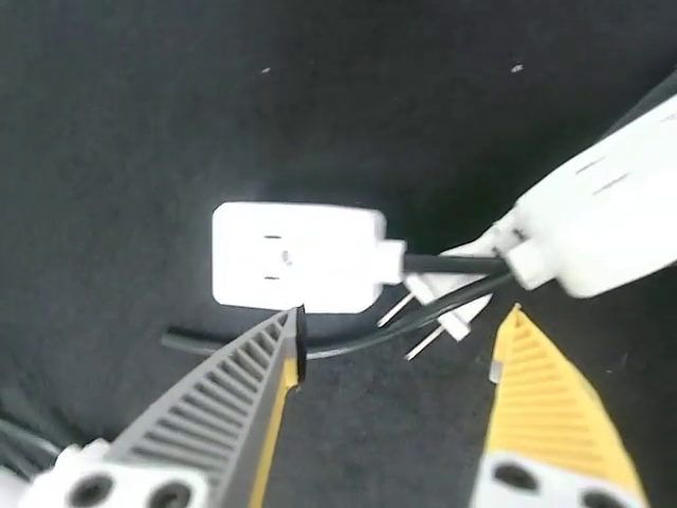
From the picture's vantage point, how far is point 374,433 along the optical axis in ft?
0.534

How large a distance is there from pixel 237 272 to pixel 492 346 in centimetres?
8.1

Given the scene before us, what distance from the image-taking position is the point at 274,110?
0.516 ft

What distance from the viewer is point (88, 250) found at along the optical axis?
0.193 meters

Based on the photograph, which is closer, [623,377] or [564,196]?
[564,196]

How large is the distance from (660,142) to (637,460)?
93 millimetres

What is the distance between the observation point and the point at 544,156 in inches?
5.21

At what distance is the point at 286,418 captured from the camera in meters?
0.174

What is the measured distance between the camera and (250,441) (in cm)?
8.8

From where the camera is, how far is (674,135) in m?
0.096

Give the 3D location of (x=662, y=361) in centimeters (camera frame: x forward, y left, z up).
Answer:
(13.0, -9.1, -3.1)

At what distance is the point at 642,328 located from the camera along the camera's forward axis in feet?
0.428

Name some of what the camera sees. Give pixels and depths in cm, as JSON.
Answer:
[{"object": "loose two-prong plug", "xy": [455, 325], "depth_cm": 14.2}, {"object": "socket", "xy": [295, 258], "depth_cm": 14.2}]

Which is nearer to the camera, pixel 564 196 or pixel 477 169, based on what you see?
pixel 564 196

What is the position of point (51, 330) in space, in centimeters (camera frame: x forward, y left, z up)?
(20.7, 11.8, -3.5)

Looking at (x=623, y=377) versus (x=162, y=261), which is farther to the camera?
(x=162, y=261)

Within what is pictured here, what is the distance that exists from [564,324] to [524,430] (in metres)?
0.059

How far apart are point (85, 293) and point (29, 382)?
0.058 meters
